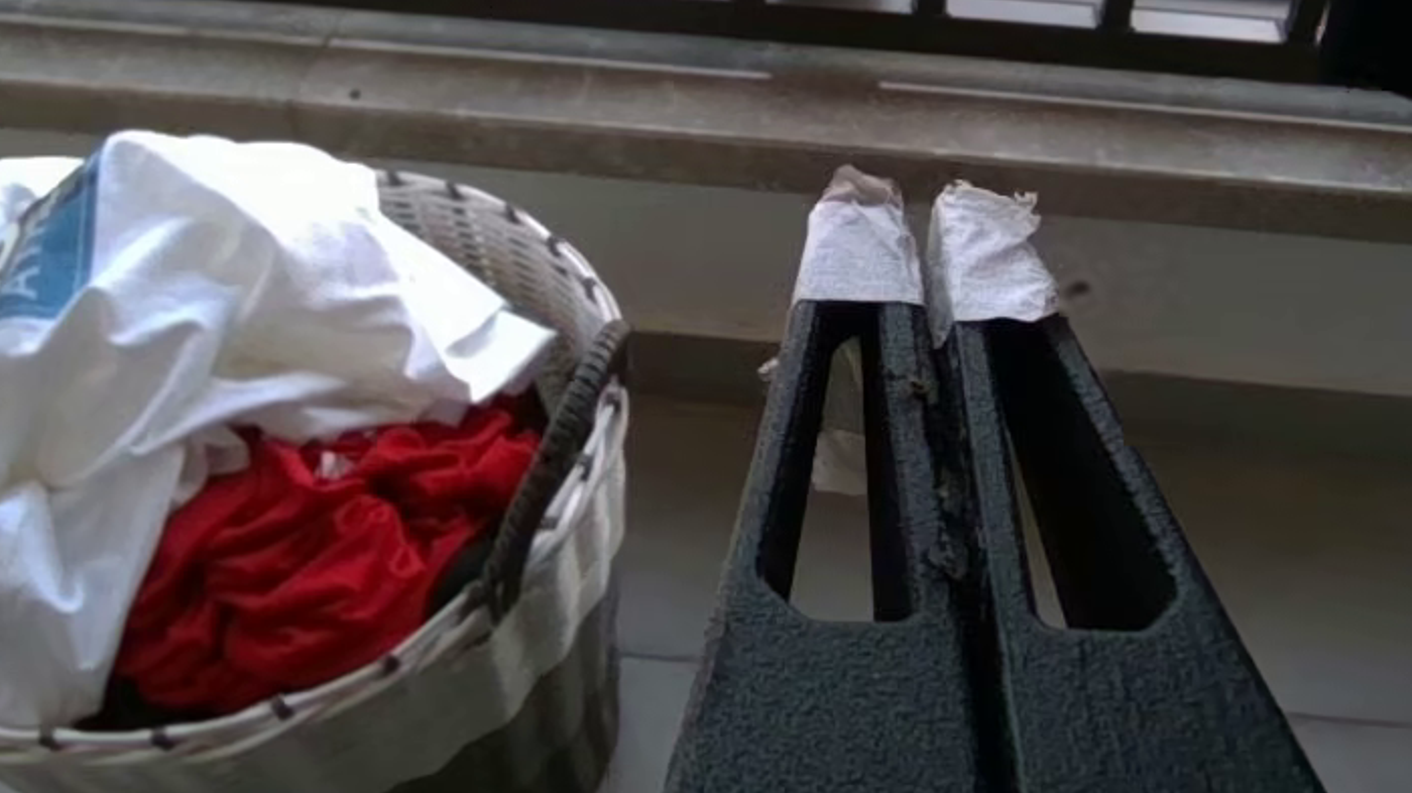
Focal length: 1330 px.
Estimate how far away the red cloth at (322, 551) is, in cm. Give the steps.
Actual size ~ 10.1 cm
Edge pixels: (233, 473), (412, 630)
Size in pixels = sqrt((412 - 233)**2 + (630 - 473)**2) = 238 px
Depth = focal length * actual size / size in pixels = 1330 * 10.1 / 238 = 56.4 cm
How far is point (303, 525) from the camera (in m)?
0.544
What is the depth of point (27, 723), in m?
0.531
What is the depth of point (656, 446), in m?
1.047
